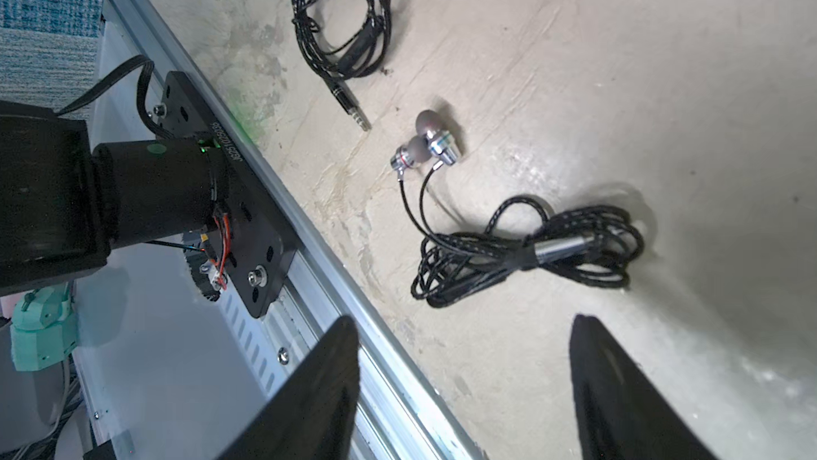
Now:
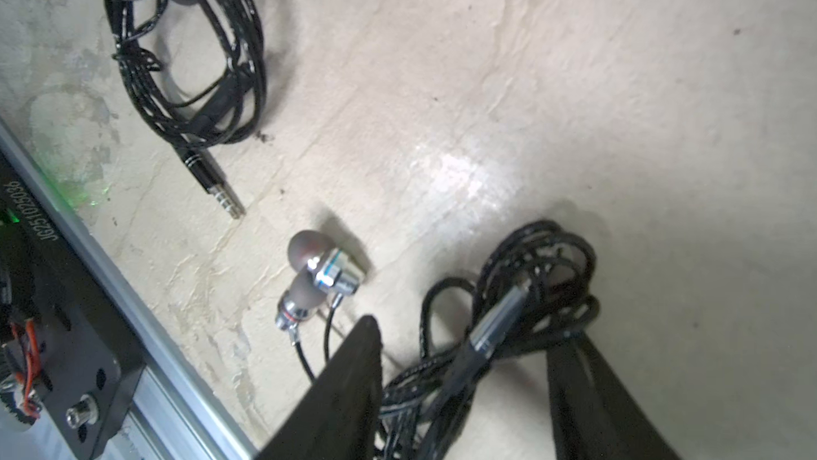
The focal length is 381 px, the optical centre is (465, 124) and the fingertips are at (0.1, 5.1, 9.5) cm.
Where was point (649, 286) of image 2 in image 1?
[659, 147]
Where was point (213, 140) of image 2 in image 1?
[352, 75]
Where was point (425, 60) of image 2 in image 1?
[498, 2]
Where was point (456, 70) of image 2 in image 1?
[520, 7]
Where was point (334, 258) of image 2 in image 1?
[445, 137]
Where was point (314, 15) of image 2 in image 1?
out of view
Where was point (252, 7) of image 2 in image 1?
out of view
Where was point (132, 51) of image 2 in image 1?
[302, 17]
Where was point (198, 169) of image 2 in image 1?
[341, 97]
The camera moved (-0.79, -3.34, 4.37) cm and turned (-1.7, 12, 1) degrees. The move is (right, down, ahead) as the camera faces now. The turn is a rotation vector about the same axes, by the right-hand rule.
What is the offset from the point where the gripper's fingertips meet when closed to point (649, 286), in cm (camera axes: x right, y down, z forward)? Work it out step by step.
Match in image 1: (659, 147)
Lens distortion: small
Corrected for the turn = (659, 147) rotated by (1.7, -12, -1) degrees = (567, 132)
Disparity in y = 132 - 286 = -154 px
Pixels from centre = 132 - 124 = 8 px
Depth = (focal length * move down - pixels from centre * move ahead) / disparity = (381 * (-3.34) - 8 * 4.37) / (-154) = (-1272.54 - 34.96) / (-154) = -1307.5 / (-154) = 8.5 cm
Right of the camera ≈ 4.1 cm
Down from the camera ≈ 3.3 cm
From the fingertips = (right, down, depth) - fingertips = (4.1, 3.3, 8.5) - (0.1, 5.1, 9.5) = (4.0, -1.8, -1.0) cm
Between the fingers? no
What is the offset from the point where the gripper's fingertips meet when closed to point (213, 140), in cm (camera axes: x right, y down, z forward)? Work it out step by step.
Match in image 1: (352, 75)
Lens distortion: small
Corrected for the turn = (352, 75) rotated by (1.7, -12, -1) degrees = (256, 61)
Disparity in y = 61 - 140 = -79 px
Pixels from centre = 61 - 124 = -63 px
Depth = (focal length * move down - pixels from centre * move ahead) / disparity = (381 * (-3.34) - (-63) * 4.37) / (-79) = (-1272.54 - (-275.31)) / (-79) = -997.23 / (-79) = 12.6 cm
Right of the camera = (x - centre x) * depth / focal length = (213 - 465) * 12.6 / 381 = -8.3 cm
Down from the camera = (y - centre y) * depth / focal length = (140 - 124) * 12.6 / 381 = 0.5 cm
From the fingertips = (right, down, depth) - fingertips = (-8.3, 0.5, 12.6) - (0.1, 5.1, 9.5) = (-8.4, -4.6, 3.1) cm
Between the fingers? no
